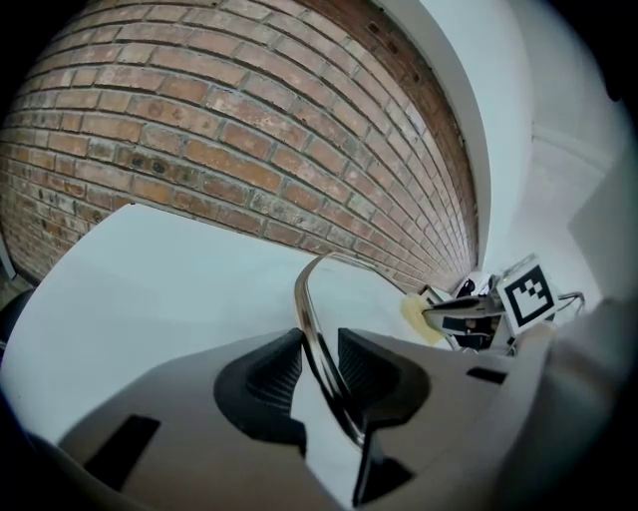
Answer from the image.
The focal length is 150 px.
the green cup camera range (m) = green cup not visible
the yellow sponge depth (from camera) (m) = 0.22
